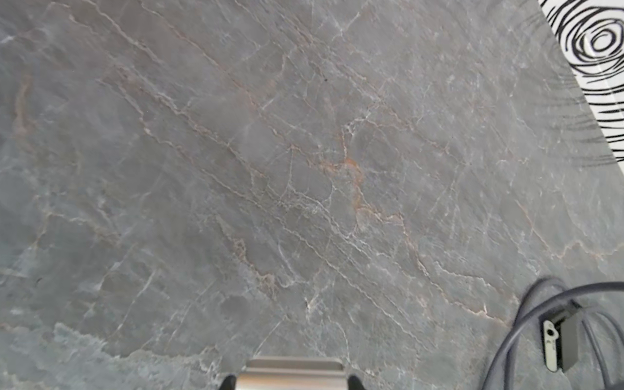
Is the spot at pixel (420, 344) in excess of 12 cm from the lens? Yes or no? Yes
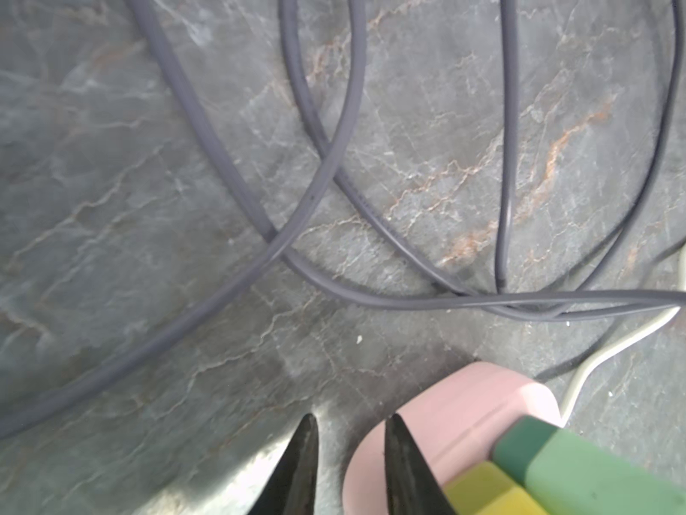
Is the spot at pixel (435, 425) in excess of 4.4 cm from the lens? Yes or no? Yes
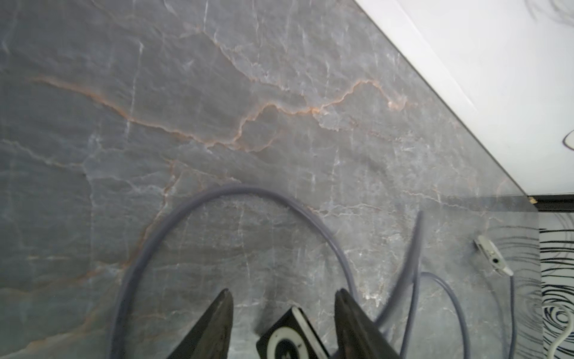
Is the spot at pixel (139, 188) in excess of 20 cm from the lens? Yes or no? No
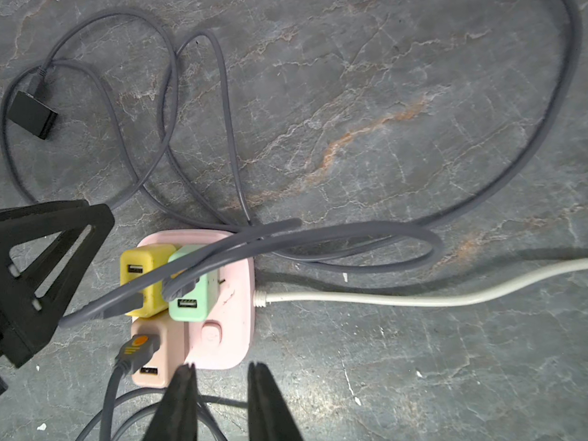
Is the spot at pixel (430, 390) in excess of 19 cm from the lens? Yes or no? Yes
